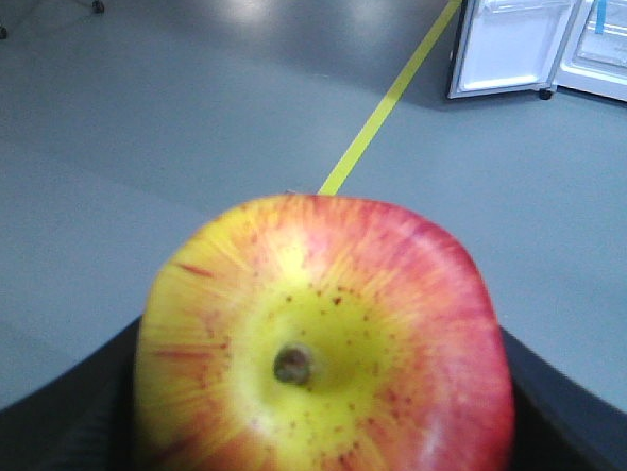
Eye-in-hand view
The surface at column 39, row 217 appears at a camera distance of 1.67 m.
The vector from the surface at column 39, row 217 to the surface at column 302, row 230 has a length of 1.79 m.
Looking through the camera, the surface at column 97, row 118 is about 1.99 m away.
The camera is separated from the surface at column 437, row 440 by 0.08 m.
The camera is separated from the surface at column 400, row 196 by 1.67 m.
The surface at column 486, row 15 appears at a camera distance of 1.64 m.
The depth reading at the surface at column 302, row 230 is 0.10 m.
